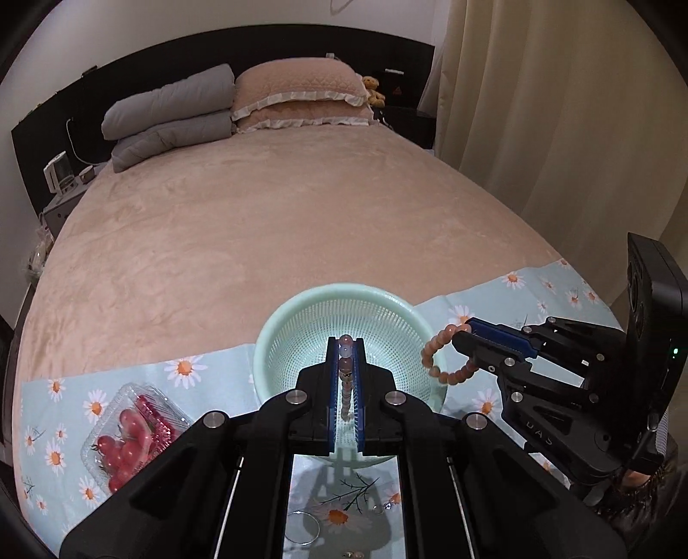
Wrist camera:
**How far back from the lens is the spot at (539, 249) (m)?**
0.587 meters

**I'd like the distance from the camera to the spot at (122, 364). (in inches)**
11.3 inches

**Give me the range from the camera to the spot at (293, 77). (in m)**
0.953 meters

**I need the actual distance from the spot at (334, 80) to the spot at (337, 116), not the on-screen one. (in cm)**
19.6 centimeters

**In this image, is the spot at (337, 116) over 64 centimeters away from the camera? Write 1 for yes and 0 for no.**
1

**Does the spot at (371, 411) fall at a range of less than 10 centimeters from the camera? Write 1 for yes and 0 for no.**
1

